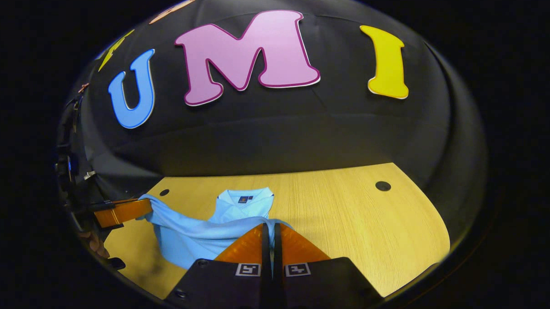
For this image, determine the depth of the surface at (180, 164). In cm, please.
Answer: The surface at (180, 164) sits about 48.7 centimetres away.
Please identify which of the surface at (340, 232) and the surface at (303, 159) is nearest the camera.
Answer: The closer one is the surface at (340, 232).
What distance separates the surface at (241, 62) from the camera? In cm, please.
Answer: I'd estimate 27.9 centimetres.
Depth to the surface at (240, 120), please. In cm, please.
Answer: About 37.8 centimetres from the camera.
